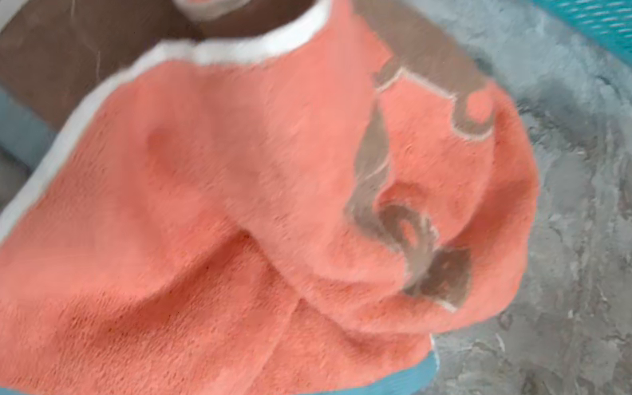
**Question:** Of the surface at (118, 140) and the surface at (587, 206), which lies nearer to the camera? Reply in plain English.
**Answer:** Should be the surface at (118, 140).

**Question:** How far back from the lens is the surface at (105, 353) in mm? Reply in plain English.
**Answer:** Maybe 186 mm.

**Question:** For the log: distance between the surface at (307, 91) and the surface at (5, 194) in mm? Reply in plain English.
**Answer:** roughly 110 mm

